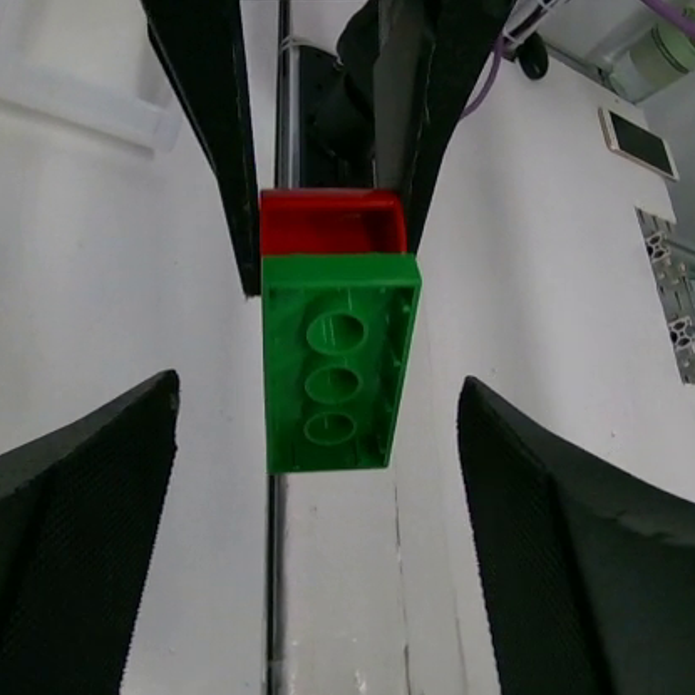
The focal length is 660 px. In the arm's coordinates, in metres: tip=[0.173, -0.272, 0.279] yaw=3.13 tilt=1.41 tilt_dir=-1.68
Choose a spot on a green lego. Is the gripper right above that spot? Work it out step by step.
Green lego: at (337, 312)
Going straight down, the gripper lands at: (315, 386)
Error right in the picture ~ -0.008 m, ignoring height (the point only appears right of the landing spot because of the viewpoint)
Error up in the picture ~ 0.006 m
Picture right, in the arm's axes = (cos(yaw), sin(yaw)) = (cos(3.13), sin(3.13)) = (-1.000, 0.012)
Picture up, in the arm's axes = (-sin(yaw), cos(yaw)) = (-0.012, -1.000)
Move = error right * picture right + error up * picture up = -0.008 * (-1.000, 0.012) + 0.006 * (-0.012, -1.000) = (0.008, -0.006) m
Target = tip + move = (0.173, -0.272) + (0.008, -0.006) = (0.181, -0.278) m
Distance to move = sqrt(0.008**2 + (-0.006)**2) = 0.010 m
Lined up (within 0.02 m)? 0.010 < 0.02, so yes
